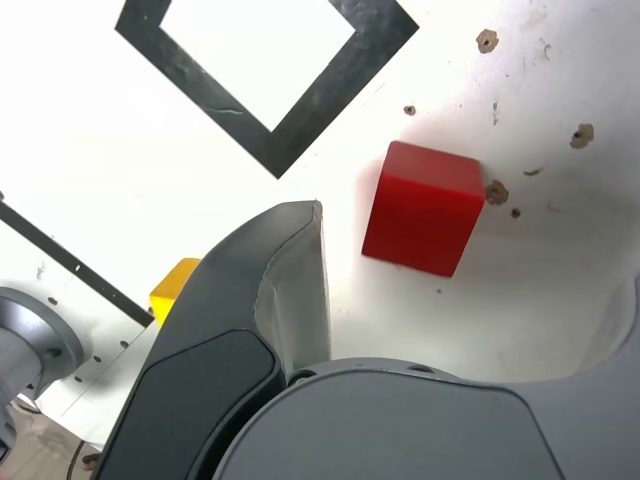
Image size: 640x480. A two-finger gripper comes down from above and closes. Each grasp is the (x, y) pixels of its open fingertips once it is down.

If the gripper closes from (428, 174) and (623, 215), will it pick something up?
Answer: No

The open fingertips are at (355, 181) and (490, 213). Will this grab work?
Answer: Yes

